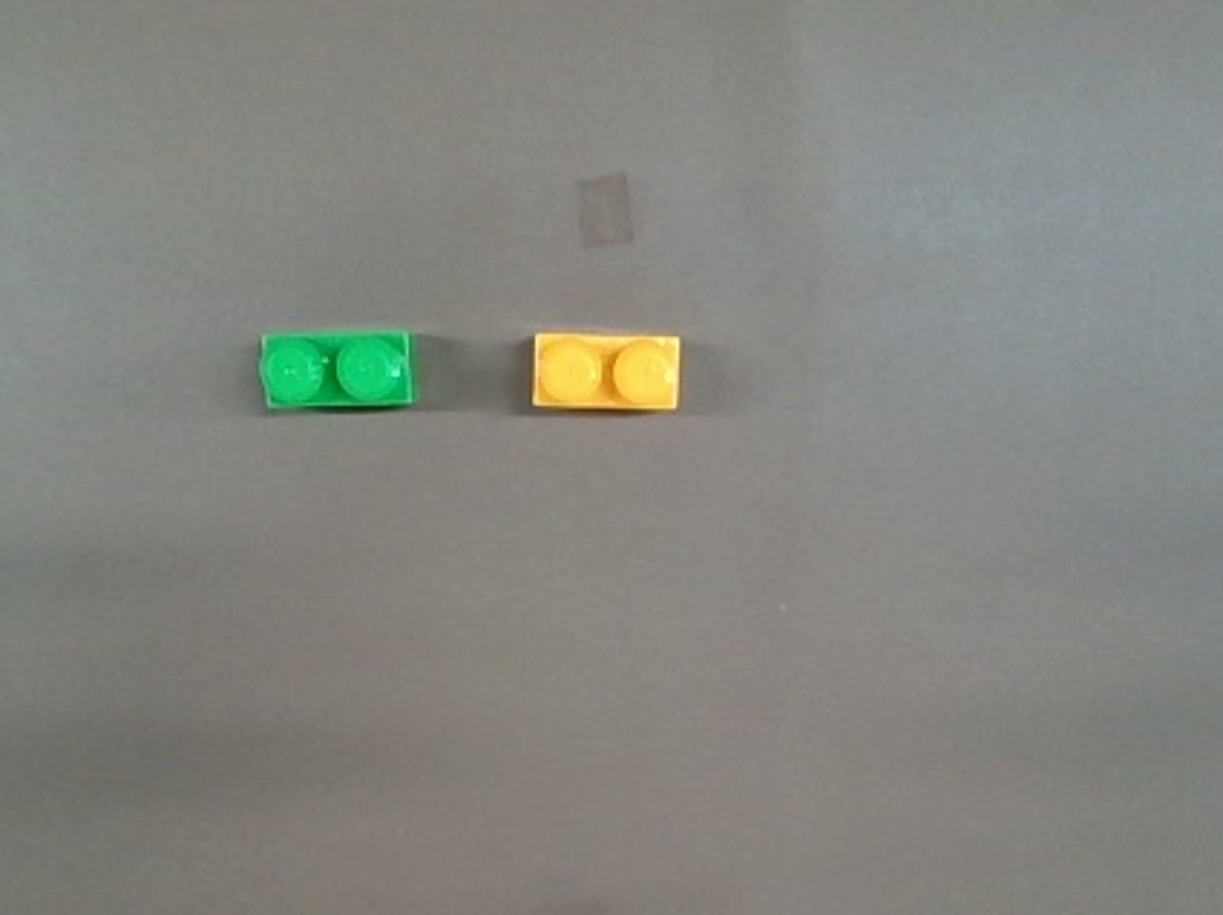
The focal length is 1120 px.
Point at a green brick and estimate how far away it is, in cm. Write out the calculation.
Pixel: (306, 369)
Opposite edges: (260, 369), (410, 369)
Size in pixels = 410 − 260 = 150 px
Actual size ≈ 6.3 cm
Depth = focal length × actual size ÷ size in pixels = 1120 × 6.3 ÷ 150 = 47.0 cm
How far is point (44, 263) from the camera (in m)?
0.50
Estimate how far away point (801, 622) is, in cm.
53.8
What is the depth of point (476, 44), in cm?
48.2
